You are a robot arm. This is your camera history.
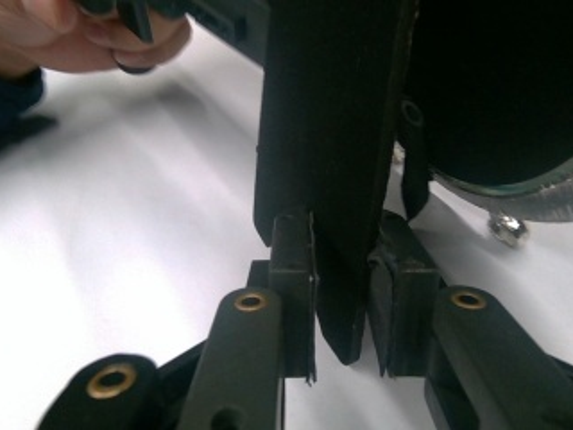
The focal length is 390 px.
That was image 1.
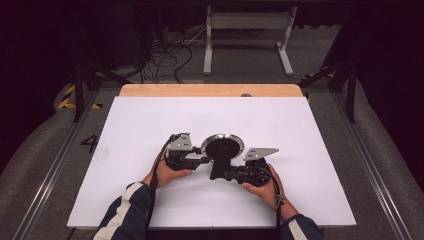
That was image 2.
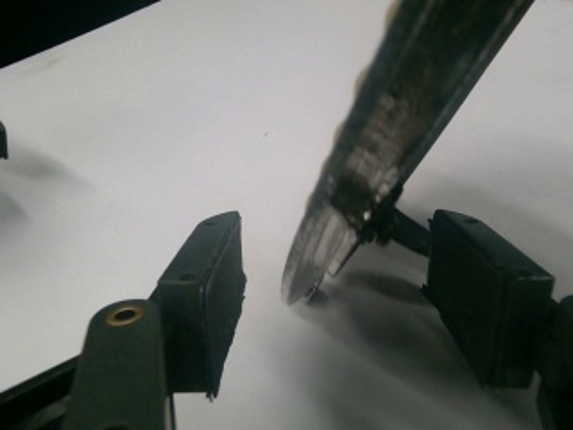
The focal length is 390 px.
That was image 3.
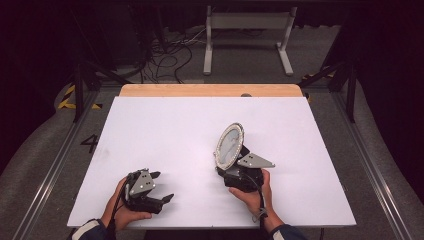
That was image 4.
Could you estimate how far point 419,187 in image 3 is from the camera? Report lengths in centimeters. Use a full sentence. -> Seen from the camera, point 419,187 in image 3 lies at a depth of 18 centimetres.
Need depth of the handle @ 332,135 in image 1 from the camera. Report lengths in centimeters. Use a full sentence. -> The distance from the camera to the handle @ 332,135 in image 1 comes out to 9 centimetres.
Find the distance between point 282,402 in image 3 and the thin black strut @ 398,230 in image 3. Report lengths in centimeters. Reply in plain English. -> Straight-line distance, point 282,402 in image 3 to the thin black strut @ 398,230 in image 3: 8 centimetres.
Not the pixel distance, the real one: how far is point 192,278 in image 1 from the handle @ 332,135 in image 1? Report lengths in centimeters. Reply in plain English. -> Straight-line distance, point 192,278 in image 1 to the handle @ 332,135 in image 1: 9 centimetres.
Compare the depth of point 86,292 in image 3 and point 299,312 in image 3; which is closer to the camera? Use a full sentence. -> Of point 86,292 in image 3 and point 299,312 in image 3, nearest the camera position is point 299,312 in image 3.
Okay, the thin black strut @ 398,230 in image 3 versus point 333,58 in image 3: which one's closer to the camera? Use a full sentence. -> Measured from the camera, the closer of the thin black strut @ 398,230 in image 3 and point 333,58 in image 3 is the thin black strut @ 398,230 in image 3.
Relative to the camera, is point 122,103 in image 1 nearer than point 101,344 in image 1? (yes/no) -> No.
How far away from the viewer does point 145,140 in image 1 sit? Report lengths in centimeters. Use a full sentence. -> The z-distance from the camera to point 145,140 in image 1 is 22 centimetres.
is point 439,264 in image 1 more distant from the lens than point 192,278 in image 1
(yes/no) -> No.
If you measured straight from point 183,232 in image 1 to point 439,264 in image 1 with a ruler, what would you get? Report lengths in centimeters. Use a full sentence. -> From point 183,232 in image 1 to point 439,264 in image 1 it is 11 centimetres.
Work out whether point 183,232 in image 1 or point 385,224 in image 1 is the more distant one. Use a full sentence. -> Of point 183,232 in image 1 and point 385,224 in image 1, the one sitting further away is point 183,232 in image 1.
